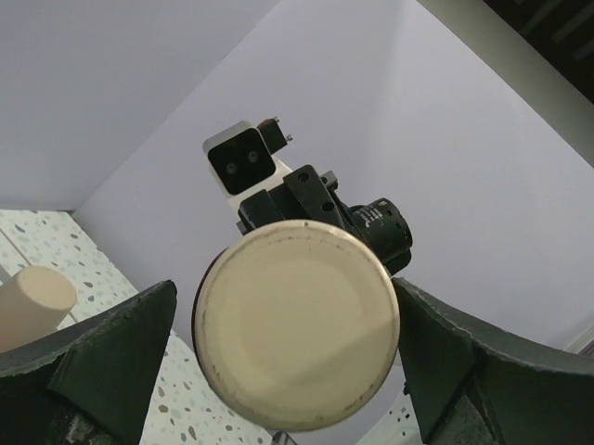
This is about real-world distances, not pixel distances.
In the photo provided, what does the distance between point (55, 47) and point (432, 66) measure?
72.6 cm

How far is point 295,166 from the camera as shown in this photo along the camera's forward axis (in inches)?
33.41

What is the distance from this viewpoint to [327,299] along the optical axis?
114 millimetres

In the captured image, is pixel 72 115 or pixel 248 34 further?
pixel 248 34

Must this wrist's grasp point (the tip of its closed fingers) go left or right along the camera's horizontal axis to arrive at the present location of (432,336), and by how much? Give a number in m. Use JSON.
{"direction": "right", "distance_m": 0.045}

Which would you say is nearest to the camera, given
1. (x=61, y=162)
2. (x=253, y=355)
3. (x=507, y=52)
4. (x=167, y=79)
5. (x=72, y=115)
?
(x=253, y=355)

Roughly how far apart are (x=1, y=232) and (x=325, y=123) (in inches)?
26.27

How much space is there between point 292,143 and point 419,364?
2.550 feet

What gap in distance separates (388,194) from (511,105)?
0.33 meters

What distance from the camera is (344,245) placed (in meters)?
0.12

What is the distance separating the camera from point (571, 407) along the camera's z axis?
52 millimetres

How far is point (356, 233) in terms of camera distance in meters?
0.25

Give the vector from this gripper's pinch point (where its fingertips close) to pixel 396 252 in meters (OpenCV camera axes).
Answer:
(0.094, 0.000, 0.183)

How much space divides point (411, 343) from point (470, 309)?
2.553 feet

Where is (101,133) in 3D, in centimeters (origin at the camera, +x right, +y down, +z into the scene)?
(-41.9, -19.2, 74.6)

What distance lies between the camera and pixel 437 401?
0.10 meters

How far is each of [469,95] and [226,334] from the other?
0.86m

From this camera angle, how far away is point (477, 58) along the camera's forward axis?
0.80 meters

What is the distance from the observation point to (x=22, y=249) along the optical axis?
0.64 metres

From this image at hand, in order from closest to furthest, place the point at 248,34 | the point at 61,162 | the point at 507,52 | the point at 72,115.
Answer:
the point at 72,115 < the point at 61,162 < the point at 248,34 < the point at 507,52

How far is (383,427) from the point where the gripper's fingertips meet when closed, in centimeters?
47.7

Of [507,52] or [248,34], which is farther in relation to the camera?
[507,52]

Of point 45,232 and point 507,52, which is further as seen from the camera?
point 507,52

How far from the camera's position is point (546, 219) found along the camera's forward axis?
78.1 cm

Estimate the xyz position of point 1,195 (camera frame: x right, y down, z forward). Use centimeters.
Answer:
(-56.2, -5.6, 66.6)

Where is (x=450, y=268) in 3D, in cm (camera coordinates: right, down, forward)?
(33.2, 9.7, 81.0)

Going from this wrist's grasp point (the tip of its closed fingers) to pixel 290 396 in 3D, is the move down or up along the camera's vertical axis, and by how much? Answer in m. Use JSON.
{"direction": "down", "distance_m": 0.028}
